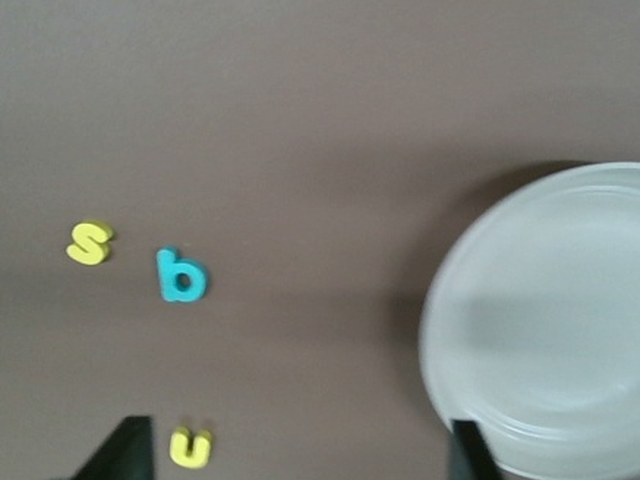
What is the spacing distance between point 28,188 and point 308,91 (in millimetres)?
166

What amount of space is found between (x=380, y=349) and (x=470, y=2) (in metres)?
0.202

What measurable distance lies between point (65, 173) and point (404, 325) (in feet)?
0.698

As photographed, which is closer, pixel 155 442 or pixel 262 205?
pixel 262 205

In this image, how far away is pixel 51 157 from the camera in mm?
317

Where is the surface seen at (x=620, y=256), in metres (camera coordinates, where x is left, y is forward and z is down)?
(-0.172, 0.317, 0.010)

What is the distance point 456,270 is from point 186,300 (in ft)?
0.517

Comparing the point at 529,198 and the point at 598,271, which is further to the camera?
the point at 598,271

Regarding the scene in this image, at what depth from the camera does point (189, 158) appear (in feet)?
1.031

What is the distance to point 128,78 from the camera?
0.303 meters

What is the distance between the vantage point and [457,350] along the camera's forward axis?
1.093 ft

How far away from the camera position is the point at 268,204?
320mm

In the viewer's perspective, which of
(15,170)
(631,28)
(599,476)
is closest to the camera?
(631,28)

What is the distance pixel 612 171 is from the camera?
11.44 inches

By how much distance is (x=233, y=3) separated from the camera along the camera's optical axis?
29.0 cm

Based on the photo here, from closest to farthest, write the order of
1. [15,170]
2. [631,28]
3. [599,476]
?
[631,28], [15,170], [599,476]

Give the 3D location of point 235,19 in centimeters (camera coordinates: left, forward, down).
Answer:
(4.4, 29.2, -11.4)

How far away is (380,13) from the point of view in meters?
0.289

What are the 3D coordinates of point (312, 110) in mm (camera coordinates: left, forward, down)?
(4, 304, -70)

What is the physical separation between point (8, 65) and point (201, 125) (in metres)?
0.105

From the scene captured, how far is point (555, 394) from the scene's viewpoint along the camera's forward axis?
0.345m

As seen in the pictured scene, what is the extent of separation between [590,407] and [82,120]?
0.345m

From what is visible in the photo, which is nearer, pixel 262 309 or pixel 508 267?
pixel 508 267
